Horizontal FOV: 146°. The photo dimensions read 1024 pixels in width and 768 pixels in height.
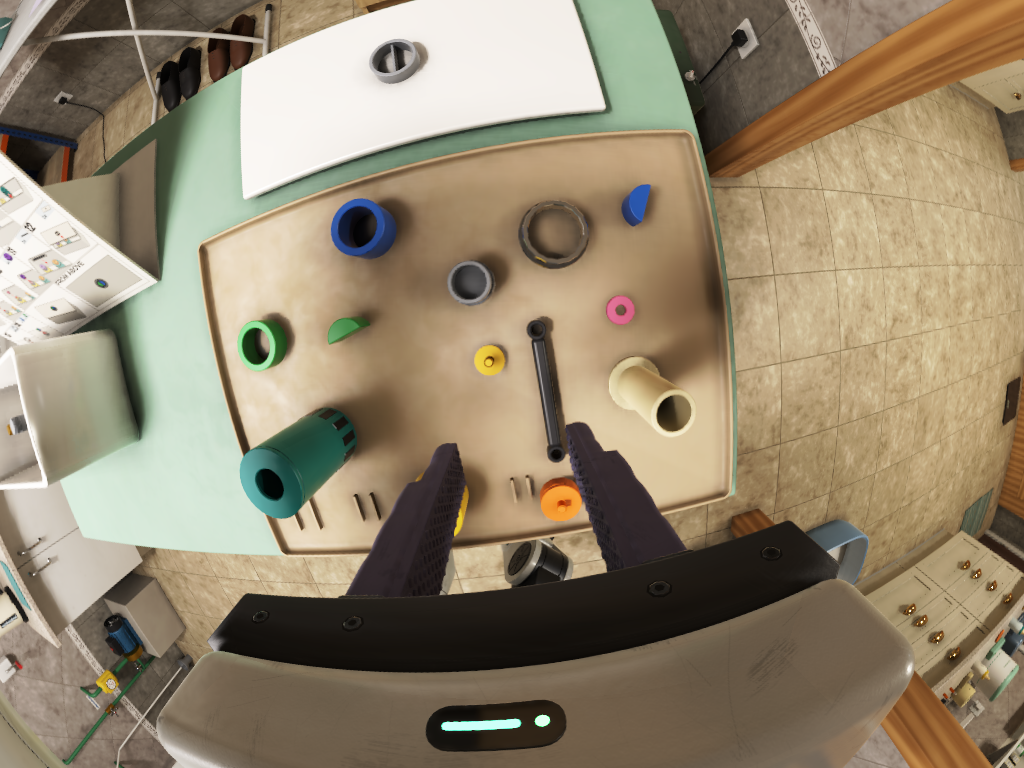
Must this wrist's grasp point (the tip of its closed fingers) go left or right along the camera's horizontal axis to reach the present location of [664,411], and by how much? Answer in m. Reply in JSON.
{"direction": "right", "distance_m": 0.114}

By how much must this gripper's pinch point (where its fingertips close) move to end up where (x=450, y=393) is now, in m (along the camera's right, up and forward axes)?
(-0.055, 0.028, 0.147)

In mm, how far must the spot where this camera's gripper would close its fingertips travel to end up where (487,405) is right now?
151

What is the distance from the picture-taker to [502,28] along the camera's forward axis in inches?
10.50

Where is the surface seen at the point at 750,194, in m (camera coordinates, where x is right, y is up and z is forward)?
(0.777, 0.617, 1.052)

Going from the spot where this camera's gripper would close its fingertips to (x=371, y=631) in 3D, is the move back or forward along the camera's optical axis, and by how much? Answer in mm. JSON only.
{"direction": "back", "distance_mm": 143}

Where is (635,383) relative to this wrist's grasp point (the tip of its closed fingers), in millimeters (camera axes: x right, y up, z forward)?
(93, 37, 92)

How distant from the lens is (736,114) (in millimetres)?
785

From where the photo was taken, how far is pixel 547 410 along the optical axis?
340 millimetres

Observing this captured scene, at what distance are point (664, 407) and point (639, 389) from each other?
0.099 feet

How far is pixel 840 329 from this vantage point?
1.135m

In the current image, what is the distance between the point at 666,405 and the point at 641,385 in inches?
1.16

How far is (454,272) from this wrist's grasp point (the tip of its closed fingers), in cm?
16.2

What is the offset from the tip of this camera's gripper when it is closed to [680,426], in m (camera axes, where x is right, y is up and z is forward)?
(0.113, 0.008, 0.051)

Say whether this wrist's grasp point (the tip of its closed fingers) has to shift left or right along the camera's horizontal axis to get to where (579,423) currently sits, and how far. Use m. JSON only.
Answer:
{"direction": "right", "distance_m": 0.032}

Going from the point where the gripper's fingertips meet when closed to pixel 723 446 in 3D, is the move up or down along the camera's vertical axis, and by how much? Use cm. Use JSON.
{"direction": "down", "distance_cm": 2.6}

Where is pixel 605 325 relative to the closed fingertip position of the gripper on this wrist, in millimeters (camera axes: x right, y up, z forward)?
(79, 87, 132)

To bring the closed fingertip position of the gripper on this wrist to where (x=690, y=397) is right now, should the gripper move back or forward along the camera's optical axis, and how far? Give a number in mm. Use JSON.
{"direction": "forward", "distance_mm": 42}

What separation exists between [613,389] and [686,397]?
3.90 inches

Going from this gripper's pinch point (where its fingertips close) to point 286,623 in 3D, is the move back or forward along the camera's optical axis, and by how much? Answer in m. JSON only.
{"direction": "back", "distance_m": 0.141}
